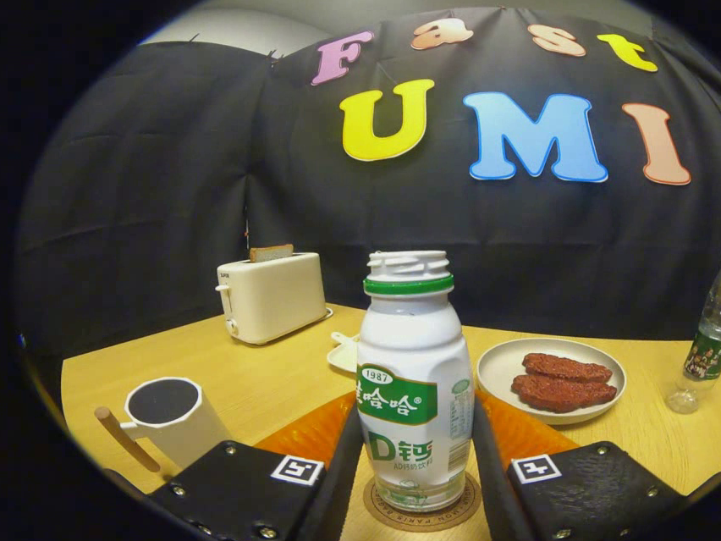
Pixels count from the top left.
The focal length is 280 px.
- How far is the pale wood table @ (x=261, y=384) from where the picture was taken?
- Estimated at 0.336 meters.
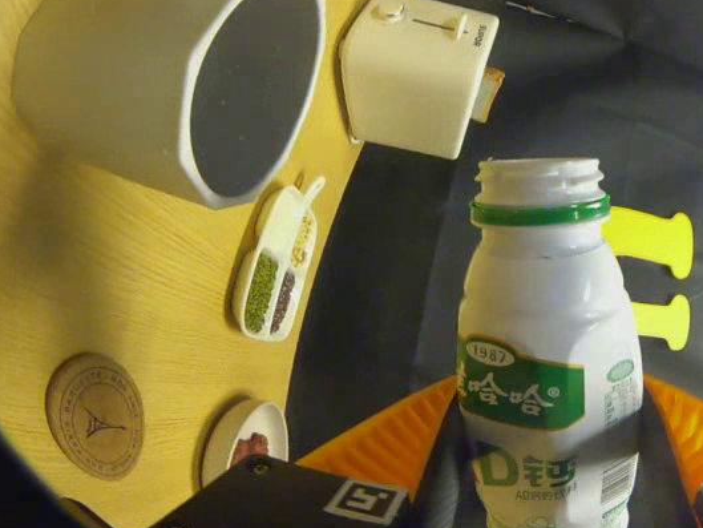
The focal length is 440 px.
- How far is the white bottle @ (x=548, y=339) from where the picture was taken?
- Estimated at 0.091 meters.
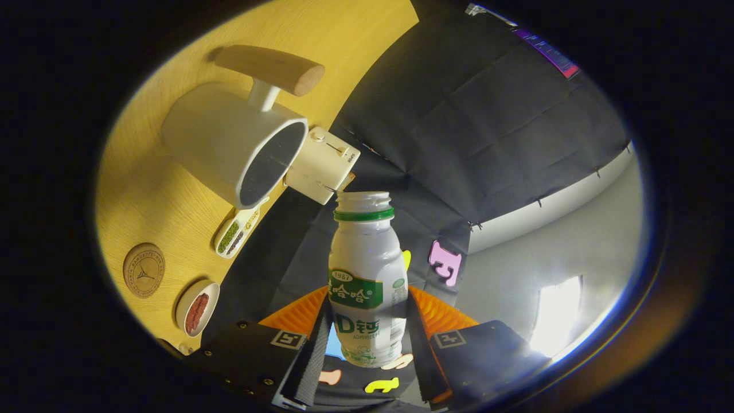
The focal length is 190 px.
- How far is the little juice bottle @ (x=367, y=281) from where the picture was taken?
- Estimated at 0.097 meters.
